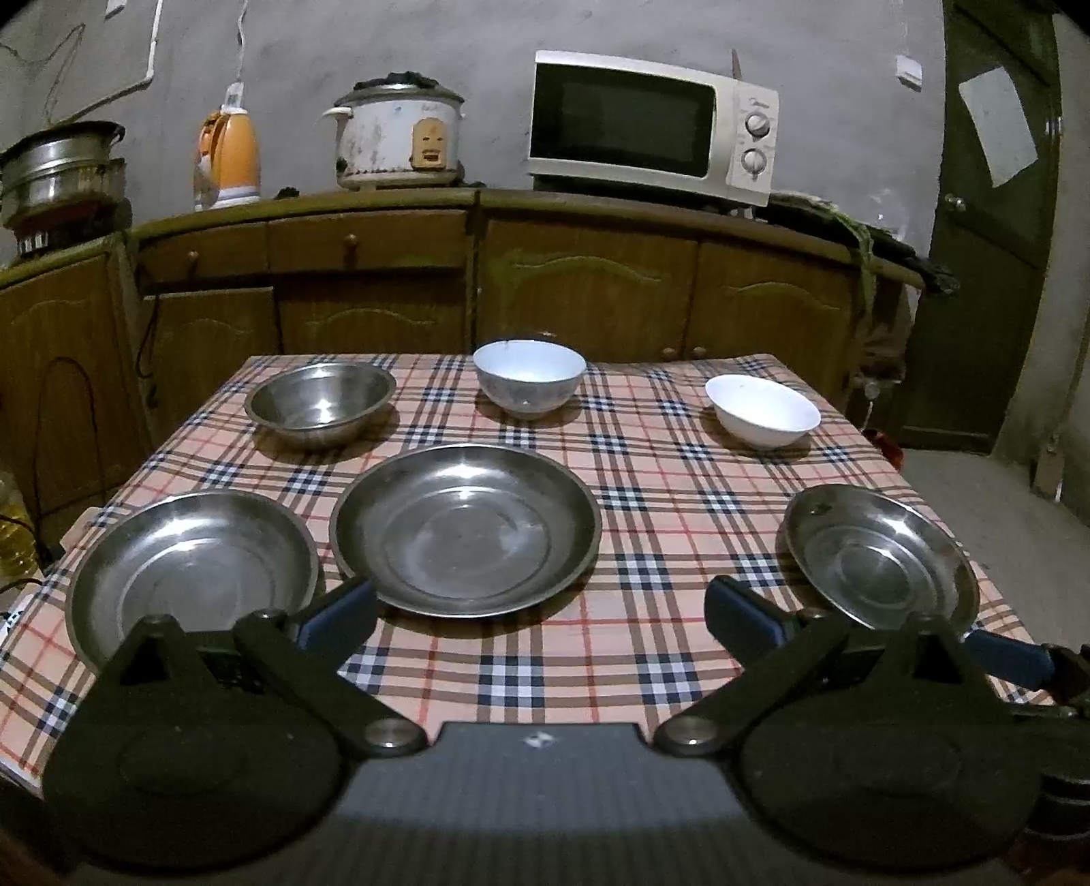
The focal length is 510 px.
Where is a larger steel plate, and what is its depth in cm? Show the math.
Location: (463, 530)
Endpoints: (330, 530), (600, 530)
Apparent size = 600 - 330 = 270 px
Real size ~ 21.6 cm
Depth = focal length * real size / apparent size = 510 * 21.6 / 270 = 40.8 cm
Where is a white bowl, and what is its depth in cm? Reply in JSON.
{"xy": [777, 404], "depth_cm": 63.9}
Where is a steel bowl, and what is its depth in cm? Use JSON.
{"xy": [315, 407], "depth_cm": 56.6}
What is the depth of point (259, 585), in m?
0.34
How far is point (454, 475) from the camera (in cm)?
47.7
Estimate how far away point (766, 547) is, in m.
0.43
